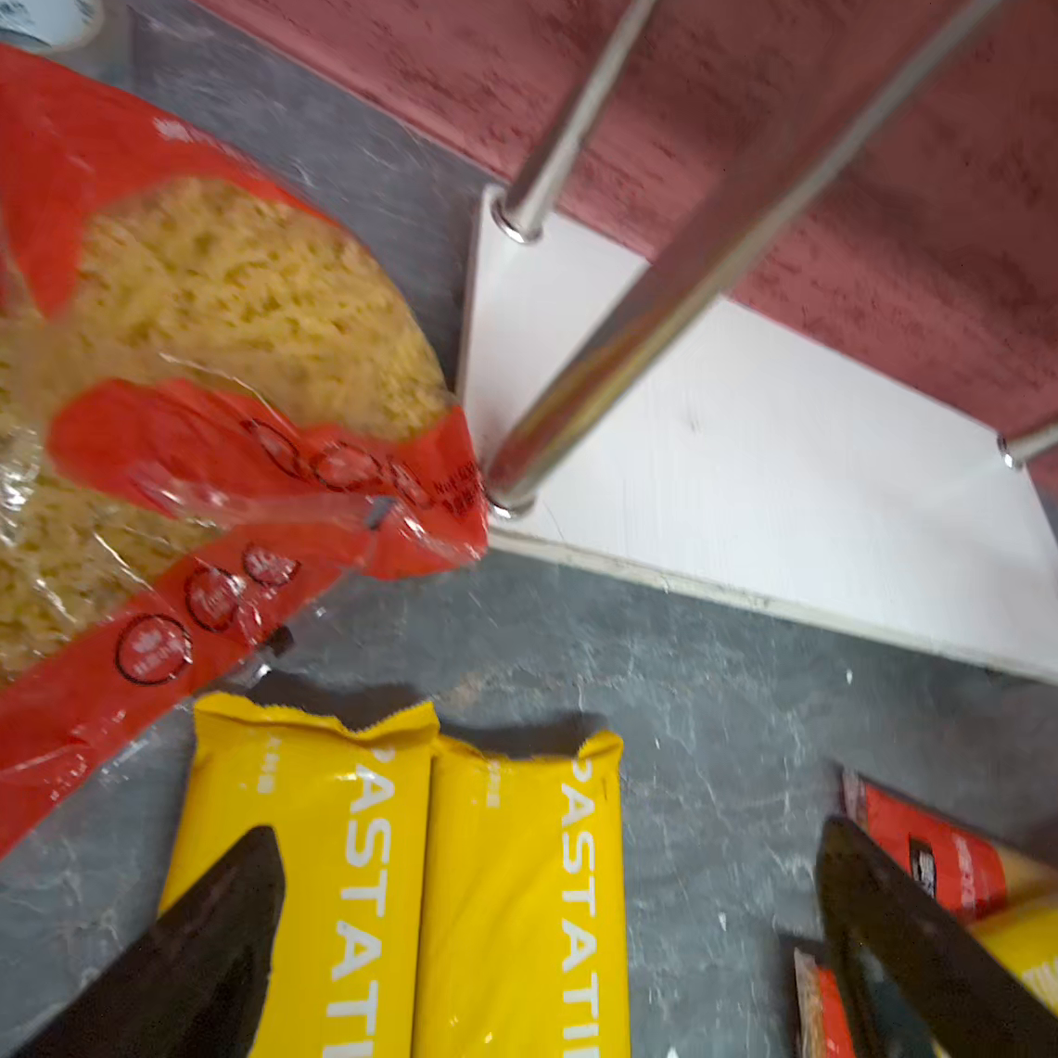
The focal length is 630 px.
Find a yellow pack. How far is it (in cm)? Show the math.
Position in the image: (522, 909)
Endpoints: (424, 895), (623, 895)
Size in pixels = 623 - 424 = 199 px
Physical size ≈ 8.2 cm
Depth = focal length × physical size / size in pixels = 630 × 8.2 / 199 = 26.0 cm
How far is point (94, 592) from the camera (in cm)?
20.6
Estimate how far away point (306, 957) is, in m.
0.20
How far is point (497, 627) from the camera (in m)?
0.31
